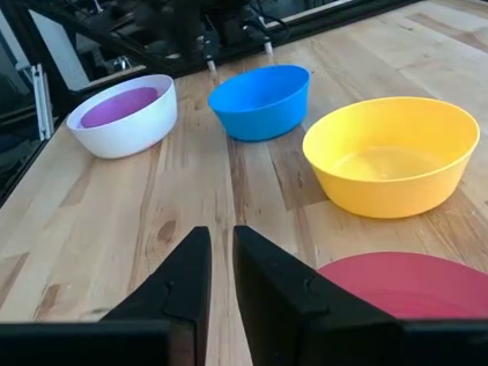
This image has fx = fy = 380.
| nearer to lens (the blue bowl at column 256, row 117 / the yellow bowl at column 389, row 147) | yellow bowl |
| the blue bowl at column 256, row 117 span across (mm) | 101 |
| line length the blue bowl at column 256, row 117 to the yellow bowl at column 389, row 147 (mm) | 131 |
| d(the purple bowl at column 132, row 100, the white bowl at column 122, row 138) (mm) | 144 |
